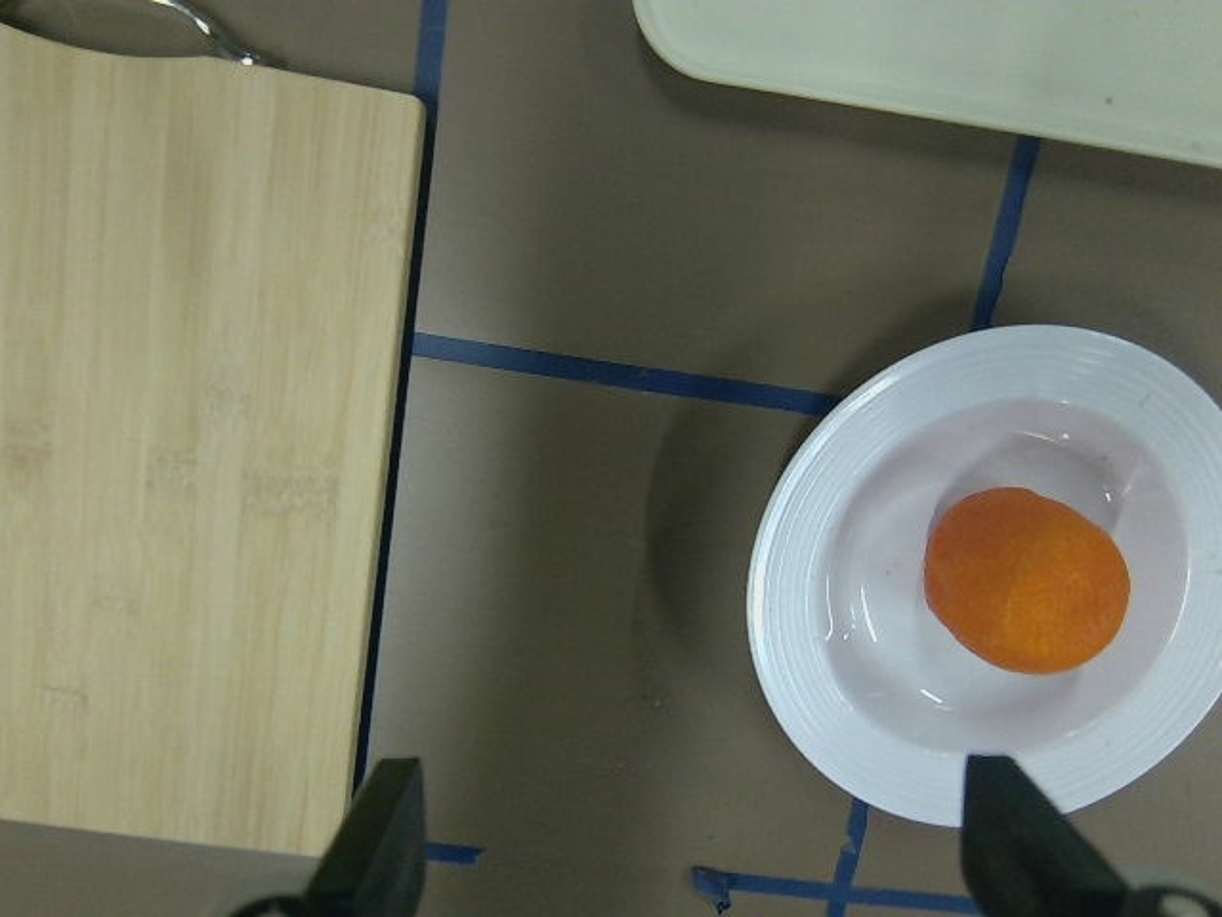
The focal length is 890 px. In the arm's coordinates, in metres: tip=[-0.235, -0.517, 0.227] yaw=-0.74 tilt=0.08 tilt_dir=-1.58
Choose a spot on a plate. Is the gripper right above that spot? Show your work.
Plate: at (1072, 415)
Going straight down, the gripper lands at: (618, 503)
Gap right in the image ≈ 0.186 m
Gap up in the image ≈ 0.035 m
Image right, in the arm's axes = (cos(yaw), sin(yaw)) = (cos(-0.74), sin(-0.74)) = (0.738, -0.674)
Image up, in the arm's axes = (-sin(yaw), cos(yaw)) = (0.674, 0.738)
Move = gap right × image right + gap up × image up = 0.186 × (0.738, -0.674) + 0.035 × (0.674, 0.738) = (0.161, -0.100) m
Goal = tip + move = (-0.235, -0.517) + (0.161, -0.100) = (-0.074, -0.617) m
Length of the move = √(0.161² + (-0.100)²) = 0.190 m
Lined up (within 0.02 m)? 0.190 ≥ 0.02, so no
